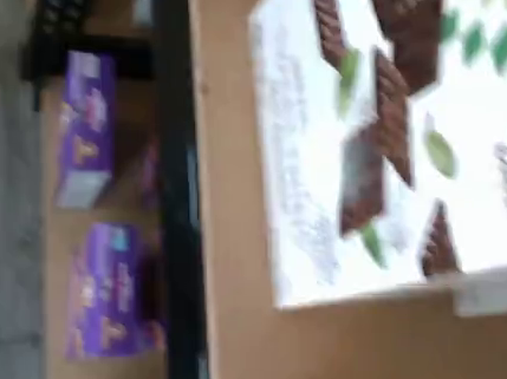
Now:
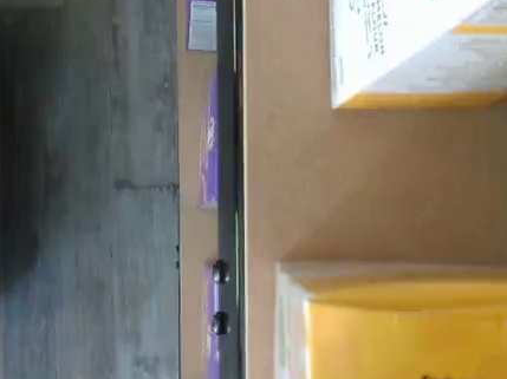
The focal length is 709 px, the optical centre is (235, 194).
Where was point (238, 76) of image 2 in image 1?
[201, 284]
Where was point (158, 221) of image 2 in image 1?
[21, 377]
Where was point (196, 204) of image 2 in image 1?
[64, 358]
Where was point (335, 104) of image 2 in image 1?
[280, 307]
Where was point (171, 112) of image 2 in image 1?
[34, 267]
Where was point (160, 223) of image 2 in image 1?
out of view
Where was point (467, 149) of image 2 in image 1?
[370, 335]
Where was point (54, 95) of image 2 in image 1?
out of view
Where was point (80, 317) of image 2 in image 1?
out of view
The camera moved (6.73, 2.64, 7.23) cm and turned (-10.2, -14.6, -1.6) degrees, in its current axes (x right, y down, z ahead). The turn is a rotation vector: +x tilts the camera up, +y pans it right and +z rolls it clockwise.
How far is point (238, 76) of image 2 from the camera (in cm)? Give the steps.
Same point in image 1: (201, 284)
Lens distortion: small
Without the rotation = (201, 284) rotated by (10.2, 14.6, 1.6) degrees = (383, 159)
Parallax in x = 383 - 238 = 145 px
Pixels from centre = 383 - 235 = 148 px
Depth = (focal length · move right - pixels from centre · move ahead) / parallax = (709 · 6.73 - 148 · 7.23) / 145 = (4771.57 - 1070.04) / 145 = 3701.53 / 145 = 25.5 cm
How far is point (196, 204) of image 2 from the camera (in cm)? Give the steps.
Same point in image 1: (64, 358)
Lens distortion: small
Without the rotation = (64, 358) rotated by (10.2, 14.6, 1.6) degrees = (248, 224)
Parallax in x = 248 - 196 = 52 px
Pixels from centre = 248 - 235 = 13 px
Depth = (focal length · move right - pixels from centre · move ahead) / parallax = (709 · 6.73 - 13 · 7.23) / 52 = (4771.57 - 93.99) / 52 = 4677.58 / 52 = 90.0 cm
